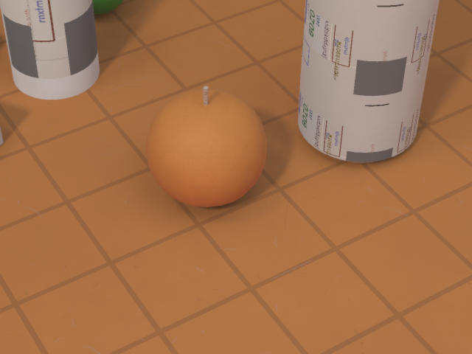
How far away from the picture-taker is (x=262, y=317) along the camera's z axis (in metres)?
0.464

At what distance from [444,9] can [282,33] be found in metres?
0.108

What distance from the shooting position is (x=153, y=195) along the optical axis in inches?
20.55

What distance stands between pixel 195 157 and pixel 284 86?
0.128 m

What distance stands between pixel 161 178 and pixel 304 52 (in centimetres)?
9.9

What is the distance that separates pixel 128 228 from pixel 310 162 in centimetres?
10.6

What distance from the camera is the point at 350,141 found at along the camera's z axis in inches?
20.64

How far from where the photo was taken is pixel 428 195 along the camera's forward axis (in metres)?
0.523

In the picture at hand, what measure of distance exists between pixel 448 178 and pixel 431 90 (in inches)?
2.93

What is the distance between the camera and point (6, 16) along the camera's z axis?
550 mm

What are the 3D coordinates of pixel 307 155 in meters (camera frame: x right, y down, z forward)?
(0.038, -0.011, 0.545)

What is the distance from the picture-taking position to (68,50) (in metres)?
0.559

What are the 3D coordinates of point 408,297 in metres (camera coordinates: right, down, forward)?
(0.081, 0.056, 0.473)

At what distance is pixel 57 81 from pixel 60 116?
2.0 centimetres

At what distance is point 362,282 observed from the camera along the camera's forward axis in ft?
1.574

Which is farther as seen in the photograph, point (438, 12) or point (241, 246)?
point (438, 12)

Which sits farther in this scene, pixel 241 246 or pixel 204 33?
pixel 204 33

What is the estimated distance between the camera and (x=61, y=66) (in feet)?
1.849

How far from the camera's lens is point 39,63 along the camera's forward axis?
0.561 m

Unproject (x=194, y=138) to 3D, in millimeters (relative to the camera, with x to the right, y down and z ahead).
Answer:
(-20, -18, 478)
